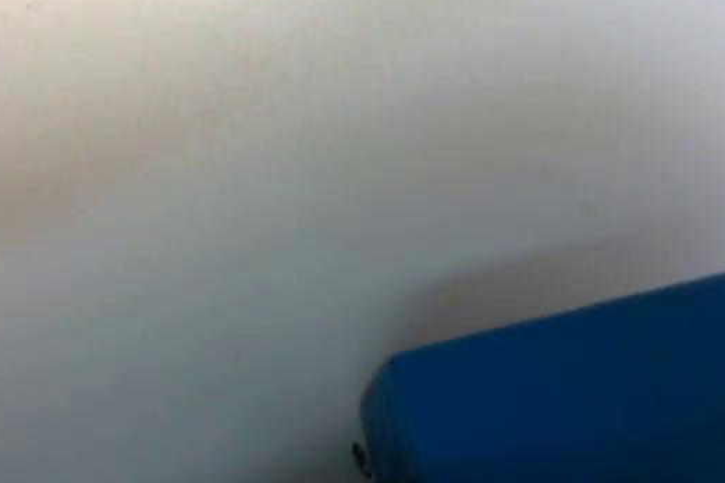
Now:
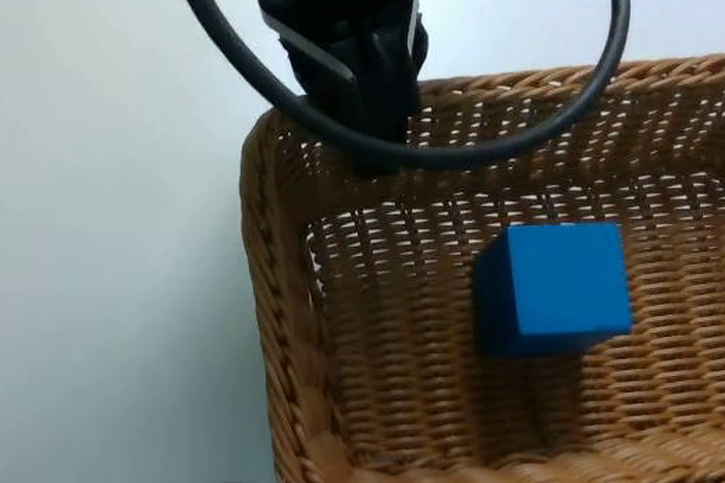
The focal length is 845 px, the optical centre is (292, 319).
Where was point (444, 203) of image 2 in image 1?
out of view
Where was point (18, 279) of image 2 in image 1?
out of view
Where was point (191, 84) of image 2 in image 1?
out of view
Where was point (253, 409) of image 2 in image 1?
out of view
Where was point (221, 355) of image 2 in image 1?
out of view
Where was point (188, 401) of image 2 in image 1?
out of view
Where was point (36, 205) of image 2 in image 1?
out of view
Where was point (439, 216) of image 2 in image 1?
out of view
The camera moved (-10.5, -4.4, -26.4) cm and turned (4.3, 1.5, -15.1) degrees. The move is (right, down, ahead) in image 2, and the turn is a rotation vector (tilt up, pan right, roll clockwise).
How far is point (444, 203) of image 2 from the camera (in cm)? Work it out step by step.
In image 1: out of view, so can't triangulate
Estimated depth: about 45.8 cm
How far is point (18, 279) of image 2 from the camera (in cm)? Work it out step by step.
In image 1: out of view, so can't triangulate
Estimated depth: about 44.1 cm
